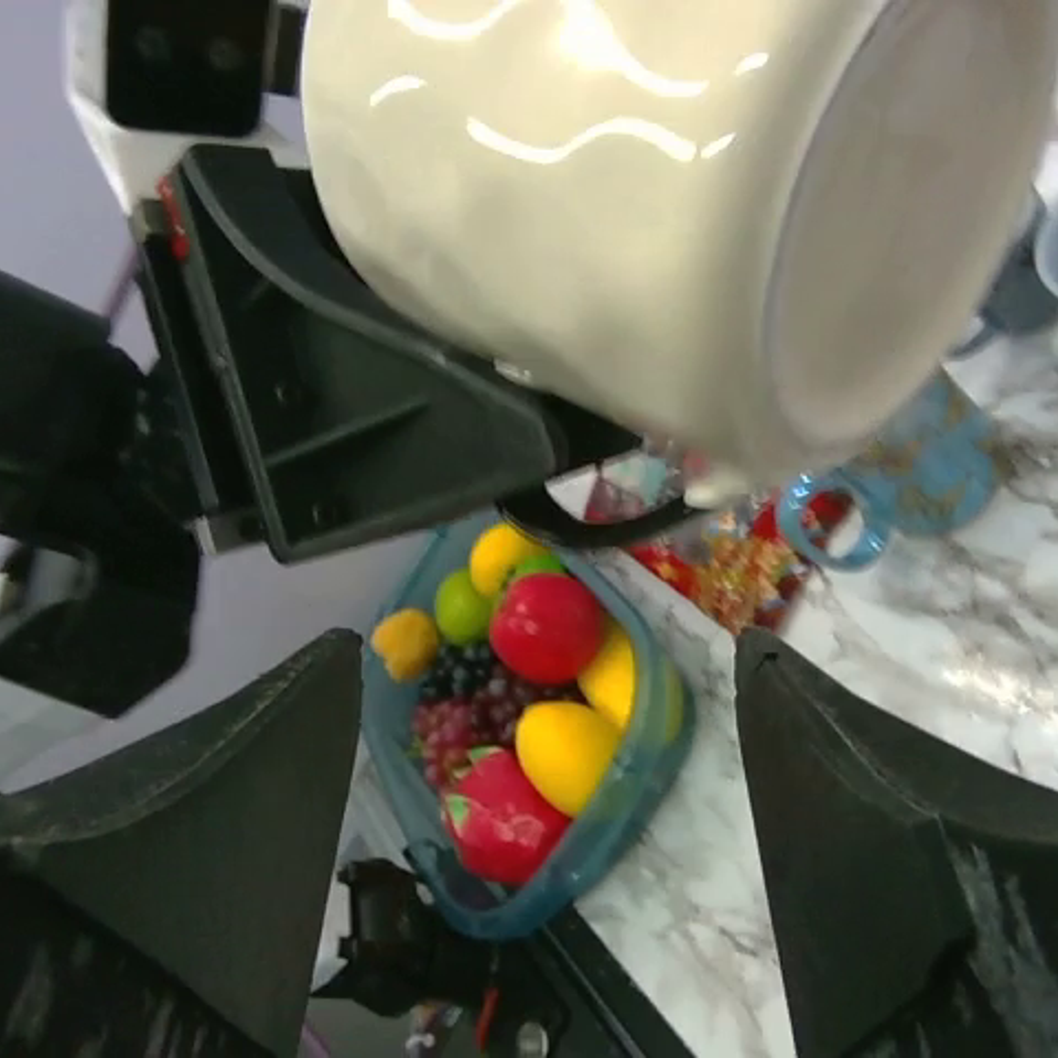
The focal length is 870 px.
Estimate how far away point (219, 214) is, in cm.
19.3
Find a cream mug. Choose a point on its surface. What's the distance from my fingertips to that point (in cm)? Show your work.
Where the fingertips would meet: pixel (547, 648), depth: about 14.9 cm
Cream mug: pixel (721, 221), depth: about 9.2 cm
Forward = object depth - fingertip depth = 9.2 - 14.9 = -5.7 cm
Right of the fingertips: about 2.1 cm
Down from the fingertips: about -5.3 cm
Distance = sqrt(forward^2 + right^2 + down^2) = sqrt((-5.7)^2 + 2.1^2 + (-5.3)^2) = 8.1 cm
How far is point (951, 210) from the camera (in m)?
0.12
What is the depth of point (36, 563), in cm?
29.8
